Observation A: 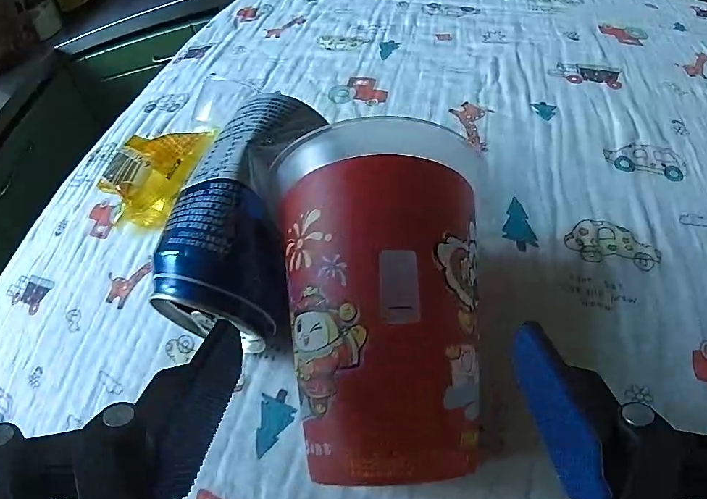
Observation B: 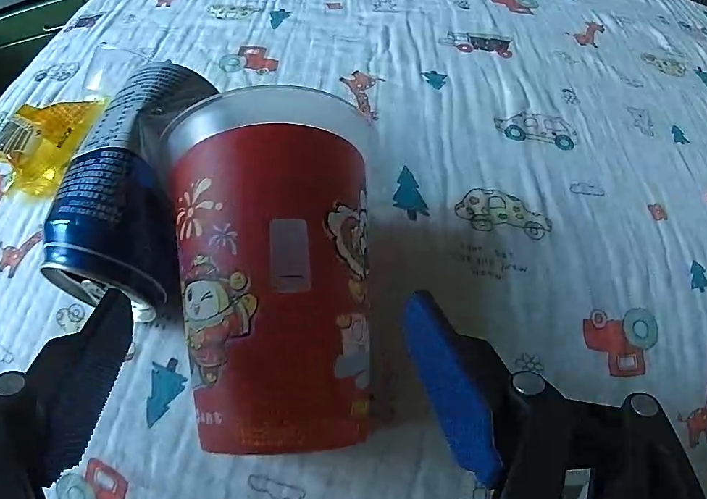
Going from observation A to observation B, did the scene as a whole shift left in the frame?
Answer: yes
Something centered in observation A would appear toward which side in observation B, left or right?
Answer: left
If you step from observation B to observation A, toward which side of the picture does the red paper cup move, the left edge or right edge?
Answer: right edge
